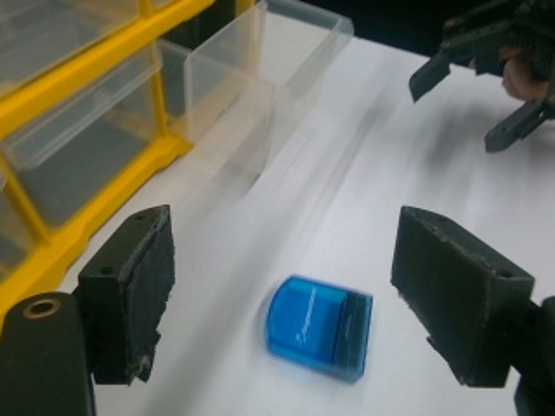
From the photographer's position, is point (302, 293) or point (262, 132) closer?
point (302, 293)

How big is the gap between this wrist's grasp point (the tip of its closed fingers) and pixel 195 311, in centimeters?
15.1

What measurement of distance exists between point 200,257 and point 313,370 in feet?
0.35

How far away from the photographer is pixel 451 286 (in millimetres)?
80

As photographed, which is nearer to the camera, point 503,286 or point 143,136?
point 503,286

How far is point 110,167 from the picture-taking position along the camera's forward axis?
258 mm

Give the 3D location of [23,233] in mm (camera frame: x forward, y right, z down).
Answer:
(209, -149, 15)

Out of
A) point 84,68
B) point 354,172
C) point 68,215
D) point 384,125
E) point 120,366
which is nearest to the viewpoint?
point 120,366

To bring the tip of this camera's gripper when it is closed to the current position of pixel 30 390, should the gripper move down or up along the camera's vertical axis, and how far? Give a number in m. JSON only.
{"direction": "down", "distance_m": 0.017}

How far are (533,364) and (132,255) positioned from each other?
76 millimetres

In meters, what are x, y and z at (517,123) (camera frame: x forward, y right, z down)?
(0.268, 0.164, -0.058)

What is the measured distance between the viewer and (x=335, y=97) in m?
0.41

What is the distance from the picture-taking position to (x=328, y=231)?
0.29 metres

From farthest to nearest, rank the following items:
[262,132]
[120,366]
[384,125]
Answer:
[384,125], [262,132], [120,366]

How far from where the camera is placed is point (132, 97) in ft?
0.82

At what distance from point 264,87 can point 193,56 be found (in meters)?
0.05

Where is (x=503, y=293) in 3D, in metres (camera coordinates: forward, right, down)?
(0.070, 0.040, 0.015)

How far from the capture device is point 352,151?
0.36 m

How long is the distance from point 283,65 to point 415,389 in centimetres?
28.7

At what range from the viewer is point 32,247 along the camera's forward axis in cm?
22.0

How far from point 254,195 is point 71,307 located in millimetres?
248

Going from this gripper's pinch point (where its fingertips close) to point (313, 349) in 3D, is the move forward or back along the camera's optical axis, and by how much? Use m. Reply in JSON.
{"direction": "forward", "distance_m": 0.104}

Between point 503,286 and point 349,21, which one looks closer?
point 503,286

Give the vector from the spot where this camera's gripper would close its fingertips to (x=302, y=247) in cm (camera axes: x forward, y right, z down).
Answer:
(16.9, 1.6, 2.3)

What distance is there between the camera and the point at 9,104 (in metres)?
0.17

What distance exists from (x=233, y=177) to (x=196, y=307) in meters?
0.12

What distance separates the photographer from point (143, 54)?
22.9cm
